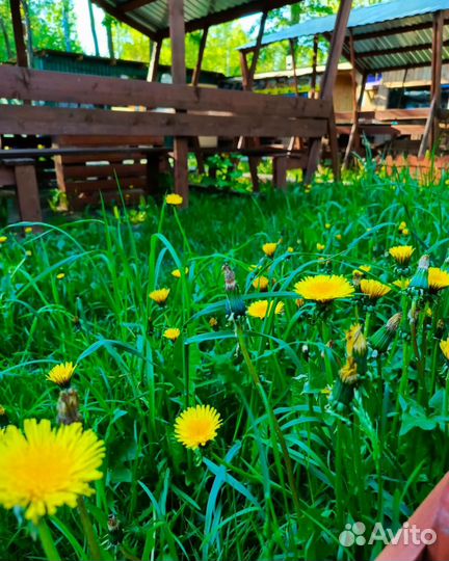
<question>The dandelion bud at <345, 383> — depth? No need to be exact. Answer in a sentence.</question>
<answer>From the look of it, the dandelion bud at <345, 383> is 35 cm from the camera.</answer>
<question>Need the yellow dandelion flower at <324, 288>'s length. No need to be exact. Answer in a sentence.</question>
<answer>The physical length of the yellow dandelion flower at <324, 288> comes to roughly 4 cm.</answer>
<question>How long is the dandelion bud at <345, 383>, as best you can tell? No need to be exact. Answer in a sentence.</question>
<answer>The overall length of the dandelion bud at <345, 383> works out to 3 cm.</answer>
